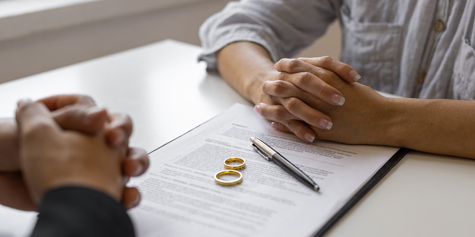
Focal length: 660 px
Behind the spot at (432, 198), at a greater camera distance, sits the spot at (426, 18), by three hundred two millimetres.
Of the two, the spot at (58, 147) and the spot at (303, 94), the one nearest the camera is the spot at (58, 147).
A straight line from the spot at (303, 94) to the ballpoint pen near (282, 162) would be one hundred twenty-one millimetres long.
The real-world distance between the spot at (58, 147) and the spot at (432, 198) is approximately three hundred seventy-three millimetres.
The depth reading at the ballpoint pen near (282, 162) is seven hundred thirteen millimetres.
